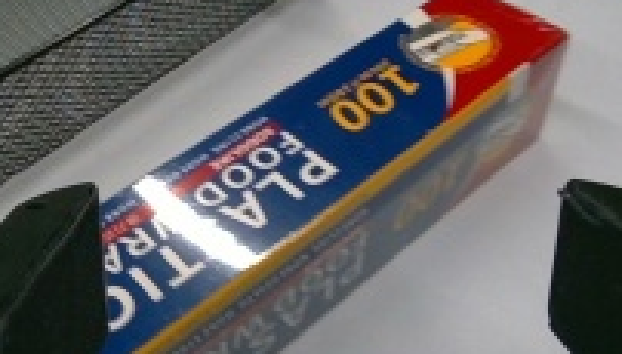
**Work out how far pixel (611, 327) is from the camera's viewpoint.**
Somewhere near 89 millimeters.

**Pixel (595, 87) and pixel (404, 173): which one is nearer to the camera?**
Pixel (404, 173) is closest.

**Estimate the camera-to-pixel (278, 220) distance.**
About 199 millimeters from the camera.

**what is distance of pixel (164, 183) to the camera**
It's about 208 millimeters away.

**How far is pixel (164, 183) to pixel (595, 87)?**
That's roughly 214 millimeters.

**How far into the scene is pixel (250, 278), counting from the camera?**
187 millimeters, roughly.

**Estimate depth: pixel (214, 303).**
I'd estimate 181 millimeters.

